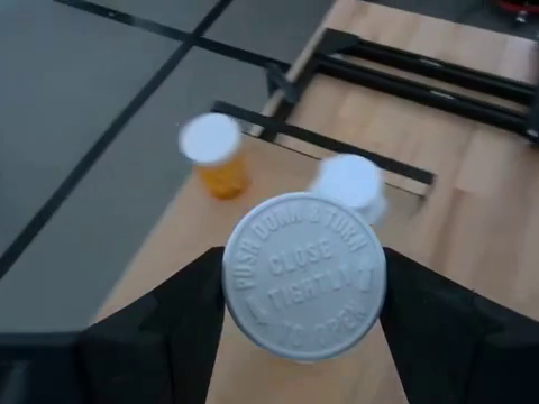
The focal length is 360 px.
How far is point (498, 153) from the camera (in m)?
0.484
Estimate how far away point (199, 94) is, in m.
1.715
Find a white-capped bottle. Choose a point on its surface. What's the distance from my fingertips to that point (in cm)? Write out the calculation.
Where the fingertips would meet: pixel (304, 269), depth ≈ 11.0 cm
White-capped bottle: pixel (304, 275), depth ≈ 9.5 cm
Forward = object depth - fingertip depth = 9.5 - 11.0 = -1.5 cm
Right of the fingertips ≈ -0.1 cm
Down from the fingertips ≈ -0.1 cm
Straight-line distance = √(forward² + right² + down²) = √((-1.5)² + (-0.1)² + (-0.1)²) = 1.5 cm
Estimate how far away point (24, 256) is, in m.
1.421
